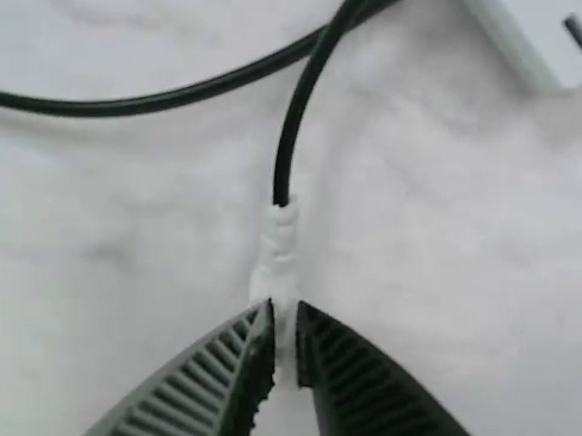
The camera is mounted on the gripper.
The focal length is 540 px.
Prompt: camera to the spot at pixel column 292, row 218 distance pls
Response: about 0.130 m

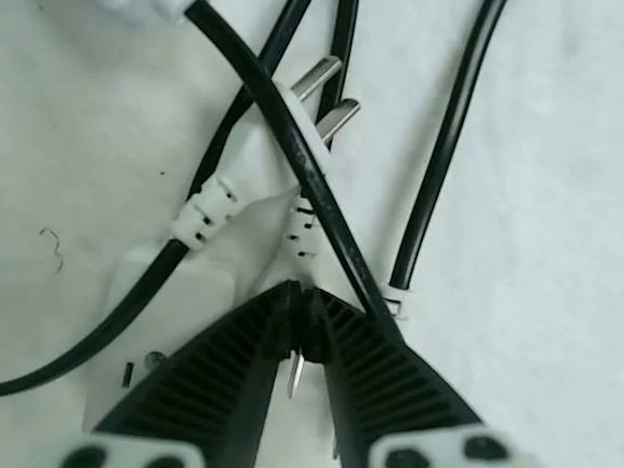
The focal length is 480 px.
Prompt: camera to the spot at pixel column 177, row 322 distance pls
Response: about 0.118 m

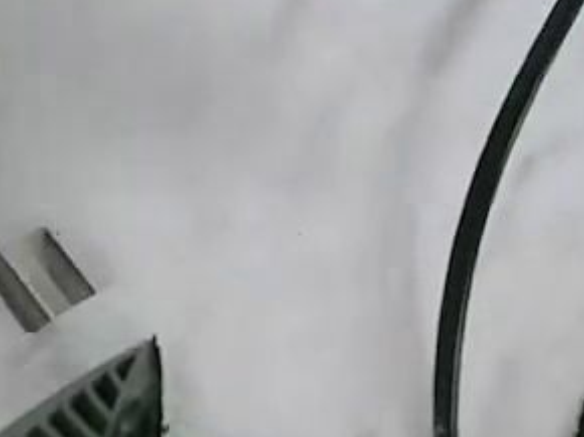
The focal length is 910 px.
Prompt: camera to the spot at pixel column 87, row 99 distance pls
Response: about 0.159 m

